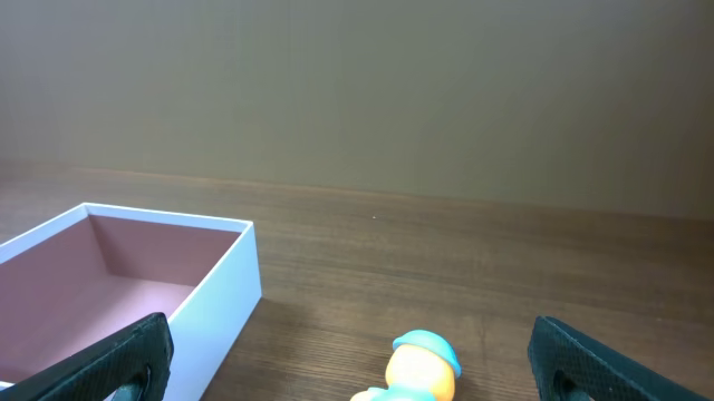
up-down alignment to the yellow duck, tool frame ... down: 151mm
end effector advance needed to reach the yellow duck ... 112mm
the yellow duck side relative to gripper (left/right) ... right
